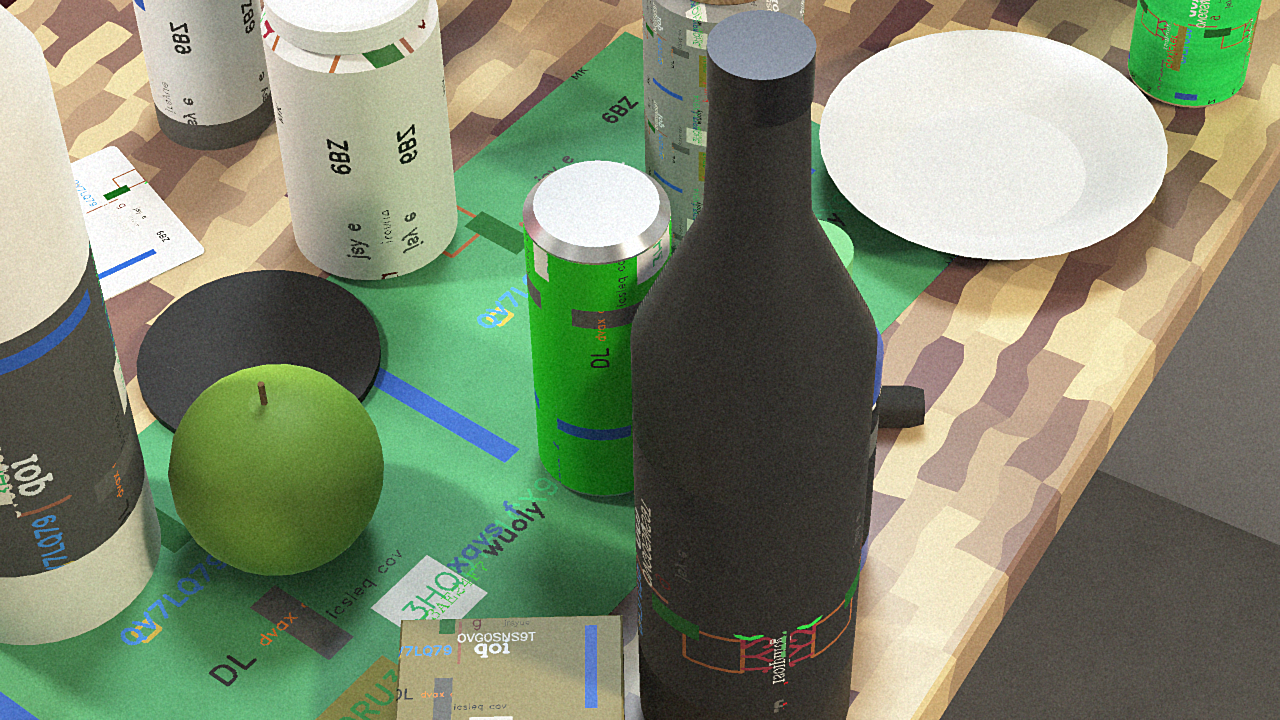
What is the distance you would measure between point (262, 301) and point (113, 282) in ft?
0.221

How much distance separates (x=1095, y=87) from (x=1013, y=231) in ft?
0.299

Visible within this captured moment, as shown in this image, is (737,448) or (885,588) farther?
(885,588)

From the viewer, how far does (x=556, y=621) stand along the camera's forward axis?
87.8 cm

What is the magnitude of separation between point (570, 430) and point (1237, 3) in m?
0.363

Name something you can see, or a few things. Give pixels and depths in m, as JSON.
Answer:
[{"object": "bottle", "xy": [751, 415], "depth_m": 0.728}, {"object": "can", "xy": [590, 313], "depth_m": 0.877}]

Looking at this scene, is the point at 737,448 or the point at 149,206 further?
the point at 149,206

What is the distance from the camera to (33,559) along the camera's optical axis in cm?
87.6

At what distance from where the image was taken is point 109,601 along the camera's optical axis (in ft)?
2.991

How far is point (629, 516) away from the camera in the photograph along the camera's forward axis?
0.948 metres

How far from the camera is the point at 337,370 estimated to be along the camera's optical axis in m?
0.998

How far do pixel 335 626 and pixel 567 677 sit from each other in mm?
103

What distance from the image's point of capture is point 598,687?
85.8cm

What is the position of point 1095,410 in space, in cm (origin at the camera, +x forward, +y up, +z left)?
(98.3, -2.0, -18.2)

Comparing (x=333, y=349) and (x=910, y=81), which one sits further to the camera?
(x=910, y=81)

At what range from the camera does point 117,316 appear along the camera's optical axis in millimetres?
1028

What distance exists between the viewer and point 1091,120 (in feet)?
3.569

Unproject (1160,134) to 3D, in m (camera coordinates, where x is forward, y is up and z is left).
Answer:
(1.064, 0.098, -0.225)
